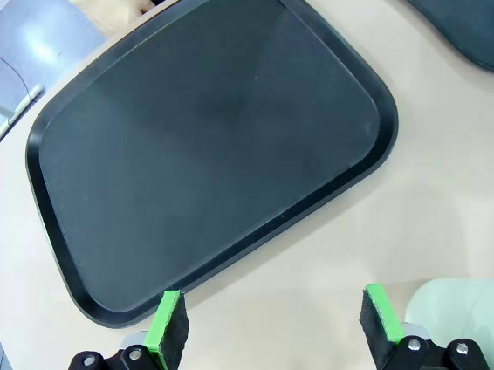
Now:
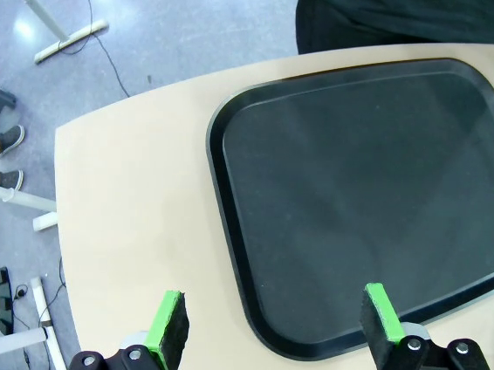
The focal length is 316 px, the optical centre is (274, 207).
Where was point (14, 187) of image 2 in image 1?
hidden
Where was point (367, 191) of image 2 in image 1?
[142, 145]
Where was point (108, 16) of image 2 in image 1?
[42, 79]
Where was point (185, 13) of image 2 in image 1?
hidden
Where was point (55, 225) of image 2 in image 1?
hidden
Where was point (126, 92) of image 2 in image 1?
hidden
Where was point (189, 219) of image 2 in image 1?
[32, 227]
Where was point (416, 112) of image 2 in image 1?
[185, 47]
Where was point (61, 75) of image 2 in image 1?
hidden
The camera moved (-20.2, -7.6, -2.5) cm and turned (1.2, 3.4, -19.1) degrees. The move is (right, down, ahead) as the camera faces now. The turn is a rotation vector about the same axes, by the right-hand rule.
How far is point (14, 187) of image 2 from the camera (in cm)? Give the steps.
In image 1: hidden, so can't triangulate
Depth ≈ 113.4 cm
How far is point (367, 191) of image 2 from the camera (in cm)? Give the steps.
In image 1: (142, 145)
Lens distortion: too large to triangulate
Depth ≈ 29.2 cm
